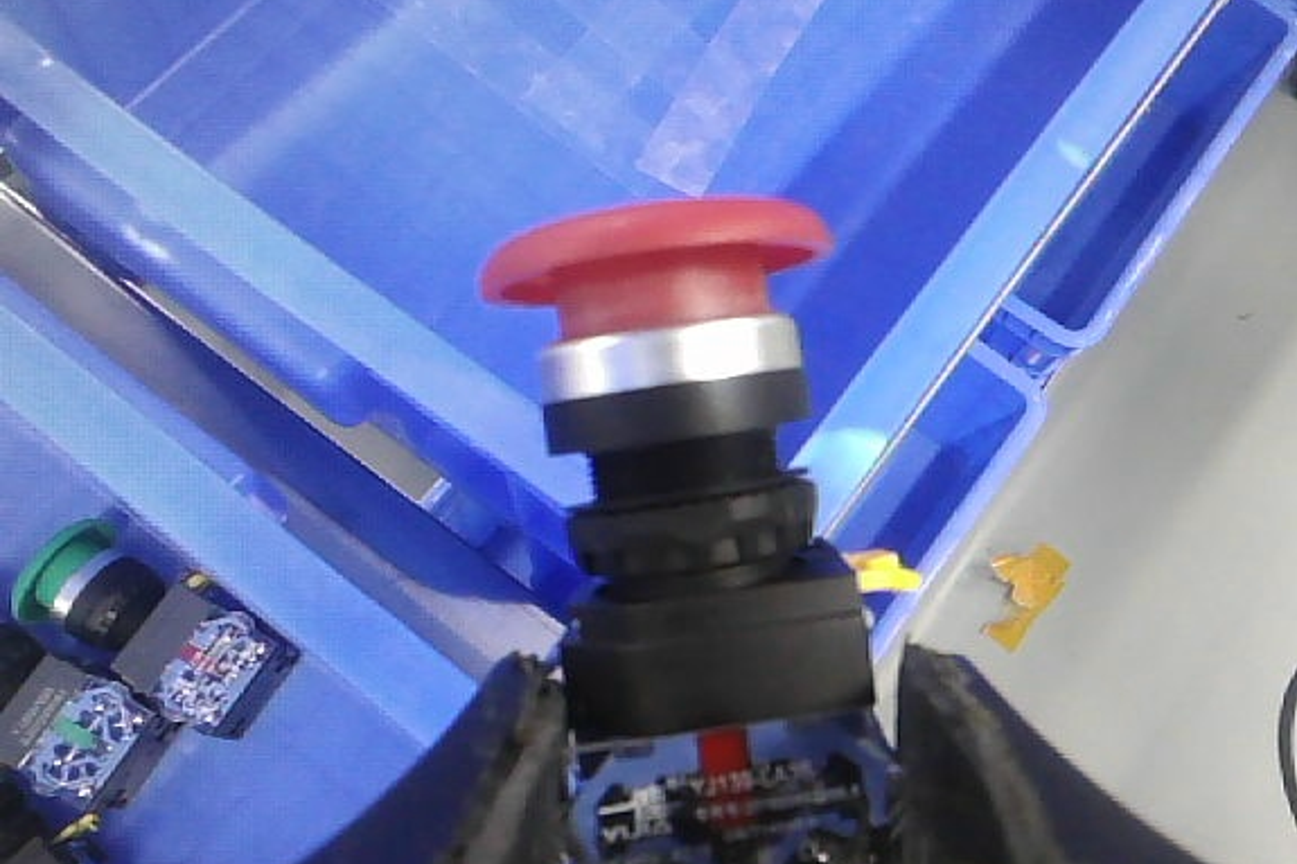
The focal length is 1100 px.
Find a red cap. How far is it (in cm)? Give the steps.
Pixel: (673, 260)
Edges: (648, 204), (663, 325)
Size in the image = sqrt((663 - 648)**2 + (325 - 204)**2) = 122 px
Physical size ~ 1.1 cm
Distance = focal length * physical size / size in the image = 1100 * 1.1 / 122 = 9.9 cm
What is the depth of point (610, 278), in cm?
10.7
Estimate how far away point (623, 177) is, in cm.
44.7
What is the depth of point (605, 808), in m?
0.111
